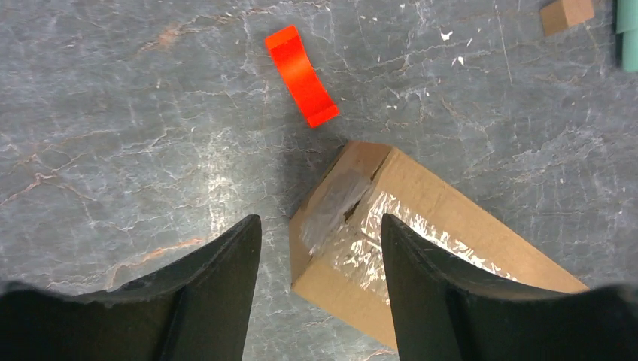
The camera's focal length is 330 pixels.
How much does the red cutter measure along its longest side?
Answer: around 0.08 m
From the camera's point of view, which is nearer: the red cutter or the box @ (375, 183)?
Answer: the box
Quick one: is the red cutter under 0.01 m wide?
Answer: no
